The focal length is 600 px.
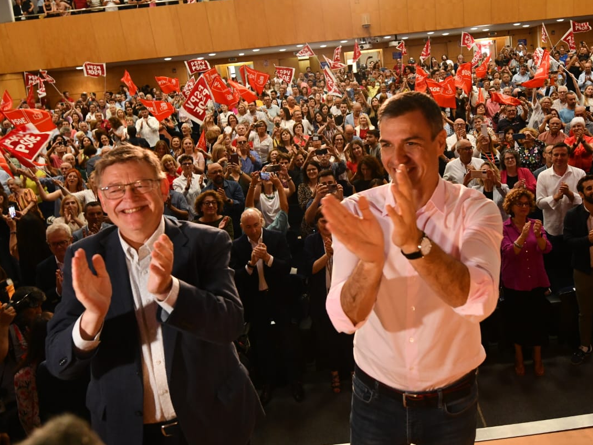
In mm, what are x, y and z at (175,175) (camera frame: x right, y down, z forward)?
(-1427, -579, 7445)

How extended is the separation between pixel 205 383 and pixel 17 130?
6.64m

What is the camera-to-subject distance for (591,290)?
460 centimetres

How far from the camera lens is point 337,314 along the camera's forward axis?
5.75 ft

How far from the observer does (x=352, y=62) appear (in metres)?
22.1

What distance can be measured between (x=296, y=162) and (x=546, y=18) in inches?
608

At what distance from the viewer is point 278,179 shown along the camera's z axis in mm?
6313

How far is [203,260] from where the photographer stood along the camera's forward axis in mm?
2053

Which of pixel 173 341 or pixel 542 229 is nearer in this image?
pixel 173 341

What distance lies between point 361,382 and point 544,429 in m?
1.47

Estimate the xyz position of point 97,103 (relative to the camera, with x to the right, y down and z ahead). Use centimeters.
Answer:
(-520, -318, 1651)

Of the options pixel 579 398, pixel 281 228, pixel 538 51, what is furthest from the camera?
pixel 538 51

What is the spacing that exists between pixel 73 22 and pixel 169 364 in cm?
2041

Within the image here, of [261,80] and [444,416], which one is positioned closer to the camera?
[444,416]

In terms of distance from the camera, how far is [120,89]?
21968 mm

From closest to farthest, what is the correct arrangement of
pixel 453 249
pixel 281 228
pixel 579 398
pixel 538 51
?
pixel 453 249, pixel 579 398, pixel 281 228, pixel 538 51

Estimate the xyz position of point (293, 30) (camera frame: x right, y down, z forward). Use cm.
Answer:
(-9, -638, 1975)

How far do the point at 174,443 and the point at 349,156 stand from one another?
5.66 meters

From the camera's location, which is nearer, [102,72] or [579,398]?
[579,398]

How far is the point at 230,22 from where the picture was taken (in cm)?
1984

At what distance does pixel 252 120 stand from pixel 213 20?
9031 mm

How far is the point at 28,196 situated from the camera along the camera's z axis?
6.46 metres

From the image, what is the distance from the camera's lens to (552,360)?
4897mm
